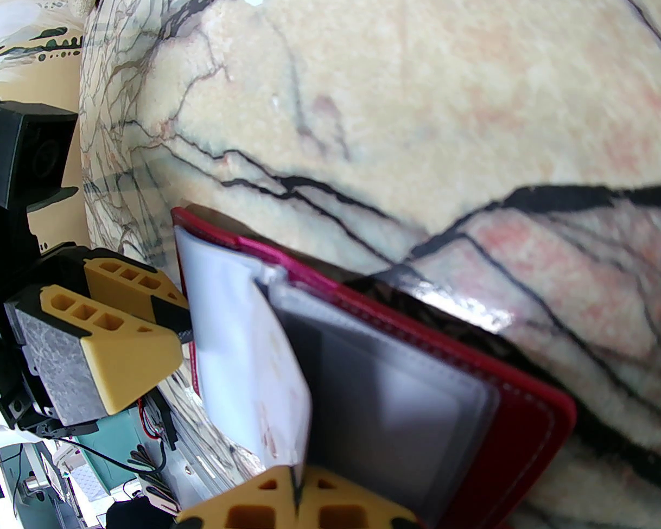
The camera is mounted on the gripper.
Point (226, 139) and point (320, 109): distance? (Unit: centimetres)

Roughly 4.5 centimetres

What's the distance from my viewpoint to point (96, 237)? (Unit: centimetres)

Roughly 39.8 centimetres

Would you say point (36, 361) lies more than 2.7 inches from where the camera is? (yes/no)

Yes

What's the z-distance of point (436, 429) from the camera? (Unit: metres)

Roughly 0.065 metres

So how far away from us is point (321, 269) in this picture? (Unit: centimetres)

Roughly 9.1 centimetres

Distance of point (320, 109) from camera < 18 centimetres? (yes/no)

Yes

